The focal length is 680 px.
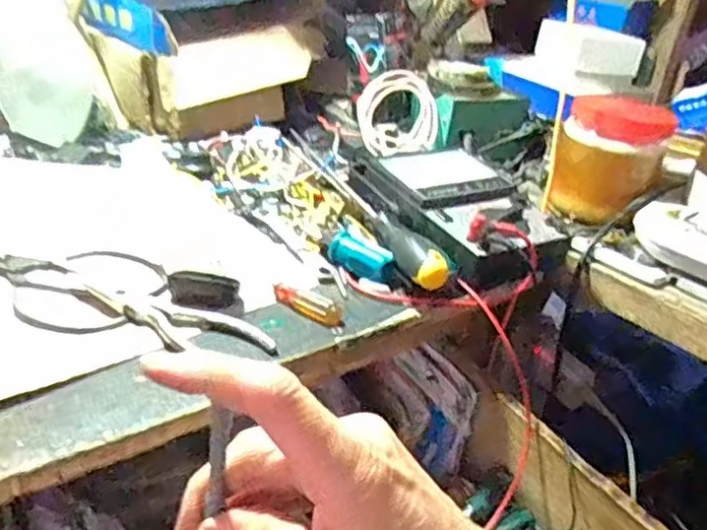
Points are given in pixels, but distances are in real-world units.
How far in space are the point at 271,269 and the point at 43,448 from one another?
0.220 meters

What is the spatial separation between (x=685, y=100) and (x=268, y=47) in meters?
0.484

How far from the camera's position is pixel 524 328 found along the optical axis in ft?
2.148

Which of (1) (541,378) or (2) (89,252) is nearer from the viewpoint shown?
(2) (89,252)

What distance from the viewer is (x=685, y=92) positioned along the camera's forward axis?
2.592 ft

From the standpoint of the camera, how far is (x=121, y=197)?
597mm

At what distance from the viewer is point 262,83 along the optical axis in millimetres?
730

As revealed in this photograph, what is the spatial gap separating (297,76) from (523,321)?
1.166 ft

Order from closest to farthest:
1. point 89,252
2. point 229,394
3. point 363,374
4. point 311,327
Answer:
1. point 229,394
2. point 311,327
3. point 89,252
4. point 363,374

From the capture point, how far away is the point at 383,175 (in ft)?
1.971

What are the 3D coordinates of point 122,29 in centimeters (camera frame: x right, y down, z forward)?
(-23.6, -24.1, 69.7)

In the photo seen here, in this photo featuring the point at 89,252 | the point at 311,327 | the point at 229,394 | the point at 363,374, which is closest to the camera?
the point at 229,394

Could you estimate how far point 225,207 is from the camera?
602 millimetres

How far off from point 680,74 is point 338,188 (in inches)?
27.55

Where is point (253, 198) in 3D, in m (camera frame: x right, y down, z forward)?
(-0.090, -0.060, 0.614)

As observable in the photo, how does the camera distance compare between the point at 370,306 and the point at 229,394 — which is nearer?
the point at 229,394

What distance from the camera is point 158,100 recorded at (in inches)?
26.97

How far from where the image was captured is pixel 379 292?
1.710ft

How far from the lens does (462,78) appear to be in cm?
72.5

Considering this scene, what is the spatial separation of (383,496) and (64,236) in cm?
39.3

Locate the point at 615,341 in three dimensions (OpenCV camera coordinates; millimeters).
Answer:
(307, 89, 798)

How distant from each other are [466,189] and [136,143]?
0.321 metres
